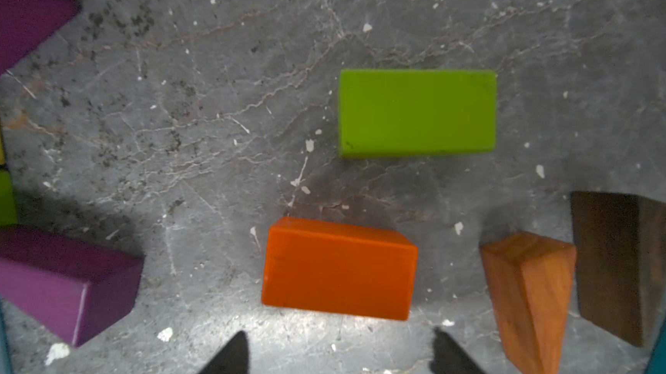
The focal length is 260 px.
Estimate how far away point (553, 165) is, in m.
0.13
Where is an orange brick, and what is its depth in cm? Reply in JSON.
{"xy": [337, 268], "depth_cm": 10.1}
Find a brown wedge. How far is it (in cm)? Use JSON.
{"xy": [621, 263], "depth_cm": 11.7}
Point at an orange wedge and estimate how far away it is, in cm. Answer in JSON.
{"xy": [530, 304], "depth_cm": 10.9}
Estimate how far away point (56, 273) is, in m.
0.10
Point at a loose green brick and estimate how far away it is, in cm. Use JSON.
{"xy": [417, 112], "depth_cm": 9.9}
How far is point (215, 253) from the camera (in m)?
0.13
